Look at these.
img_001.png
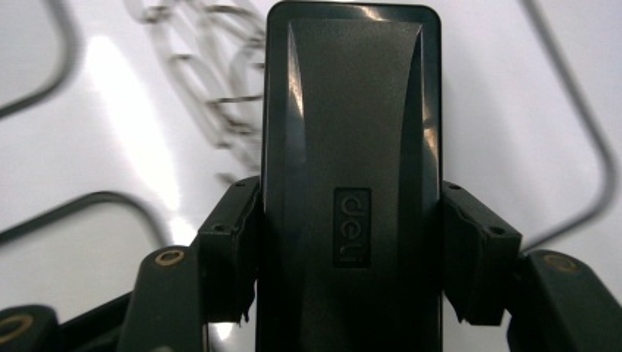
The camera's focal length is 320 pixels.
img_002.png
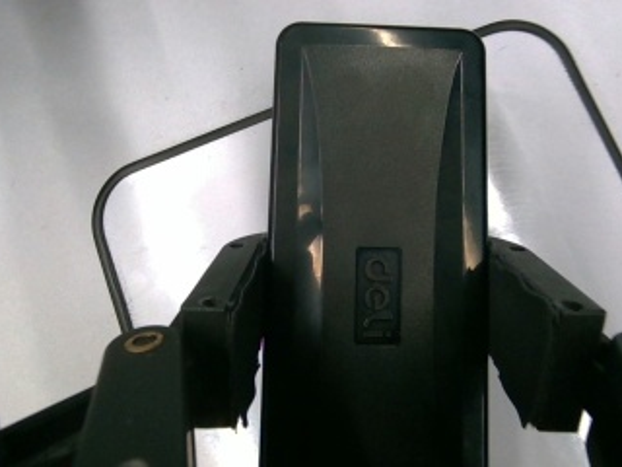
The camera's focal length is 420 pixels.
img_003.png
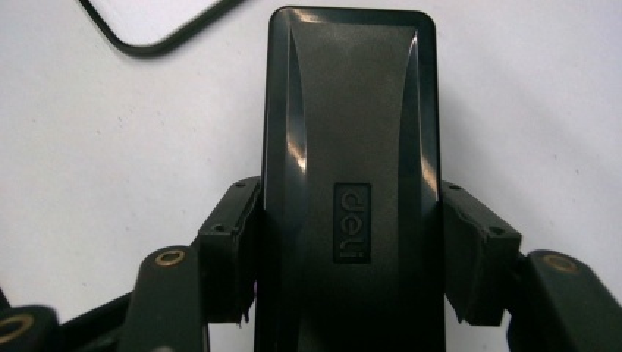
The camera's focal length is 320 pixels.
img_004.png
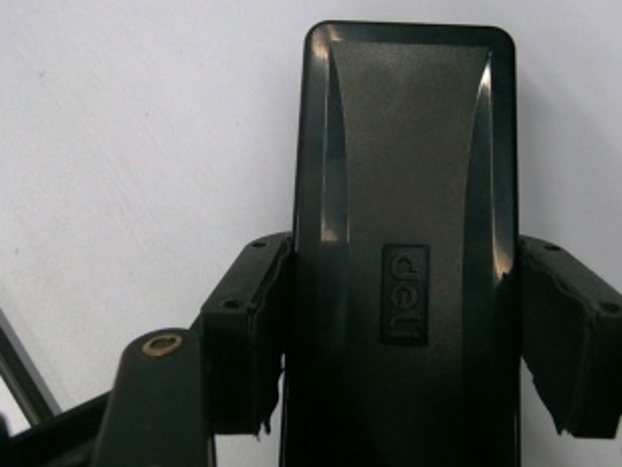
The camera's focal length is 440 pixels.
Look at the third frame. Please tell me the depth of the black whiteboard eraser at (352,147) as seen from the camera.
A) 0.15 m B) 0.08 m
B
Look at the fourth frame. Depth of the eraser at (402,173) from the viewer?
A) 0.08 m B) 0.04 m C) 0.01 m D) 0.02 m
A
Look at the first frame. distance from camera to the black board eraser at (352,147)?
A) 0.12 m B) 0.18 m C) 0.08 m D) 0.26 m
C
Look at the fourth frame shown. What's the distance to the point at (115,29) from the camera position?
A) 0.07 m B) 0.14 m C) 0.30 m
B
